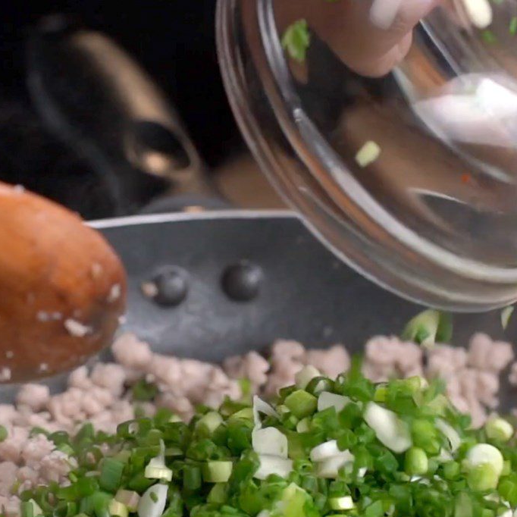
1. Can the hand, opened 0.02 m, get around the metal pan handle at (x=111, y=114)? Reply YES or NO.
NO
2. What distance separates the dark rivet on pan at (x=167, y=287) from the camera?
0.420 m
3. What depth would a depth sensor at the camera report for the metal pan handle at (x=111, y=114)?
0.452 m
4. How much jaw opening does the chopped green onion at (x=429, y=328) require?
0.011 m
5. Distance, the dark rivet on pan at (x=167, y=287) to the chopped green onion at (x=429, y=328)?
0.080 m
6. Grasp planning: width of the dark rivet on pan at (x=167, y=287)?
0.014 m
